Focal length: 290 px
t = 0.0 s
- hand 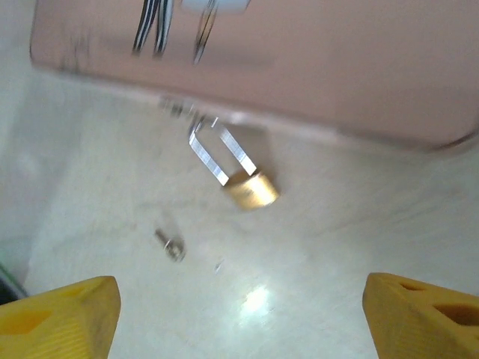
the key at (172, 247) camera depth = 24.3 cm
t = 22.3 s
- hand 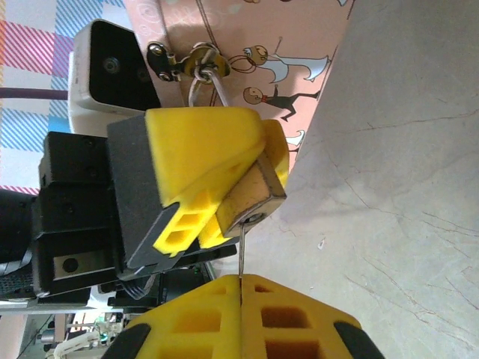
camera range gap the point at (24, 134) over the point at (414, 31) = 47.9 cm
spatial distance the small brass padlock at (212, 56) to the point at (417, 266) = 14.2 cm
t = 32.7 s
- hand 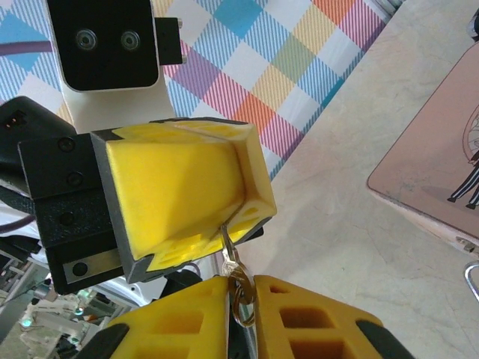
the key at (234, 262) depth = 8.8 cm
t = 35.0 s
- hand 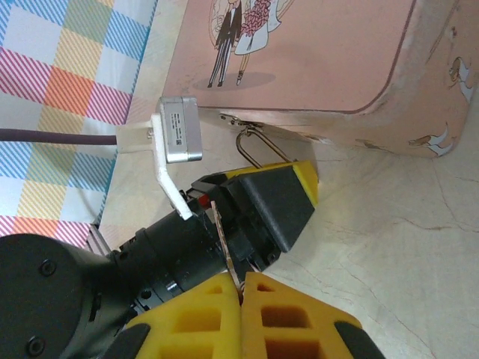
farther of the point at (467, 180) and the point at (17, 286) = the point at (467, 180)
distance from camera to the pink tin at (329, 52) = 14.2 cm
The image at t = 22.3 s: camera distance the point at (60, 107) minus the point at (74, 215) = 53.4 cm
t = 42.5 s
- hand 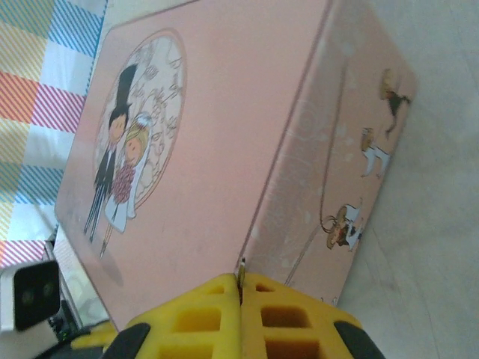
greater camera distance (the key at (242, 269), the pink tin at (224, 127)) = the pink tin
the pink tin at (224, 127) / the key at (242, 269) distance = 5.4 cm
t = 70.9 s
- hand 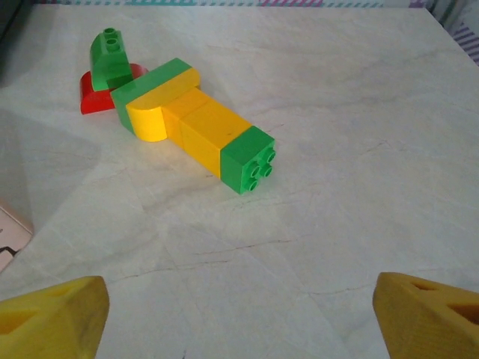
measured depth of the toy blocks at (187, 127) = 19.6 cm
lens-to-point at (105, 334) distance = 14.9 cm
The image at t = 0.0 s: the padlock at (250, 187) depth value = 19.0 cm
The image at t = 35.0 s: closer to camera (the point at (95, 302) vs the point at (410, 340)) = the point at (95, 302)
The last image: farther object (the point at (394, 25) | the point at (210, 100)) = the point at (394, 25)
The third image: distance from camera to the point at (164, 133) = 9.1 cm
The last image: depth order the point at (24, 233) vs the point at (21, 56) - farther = the point at (21, 56)
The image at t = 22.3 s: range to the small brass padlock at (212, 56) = 12.1 cm
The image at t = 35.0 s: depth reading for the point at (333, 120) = 14.1 cm
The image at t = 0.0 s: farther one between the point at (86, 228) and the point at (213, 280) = the point at (86, 228)
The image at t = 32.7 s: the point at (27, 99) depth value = 19.1 cm
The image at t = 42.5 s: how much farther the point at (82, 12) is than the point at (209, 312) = 54.3 cm
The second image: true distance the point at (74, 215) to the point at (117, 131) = 4.0 cm
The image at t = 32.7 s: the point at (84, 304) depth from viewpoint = 121.1 cm
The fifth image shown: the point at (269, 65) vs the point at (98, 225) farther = the point at (98, 225)
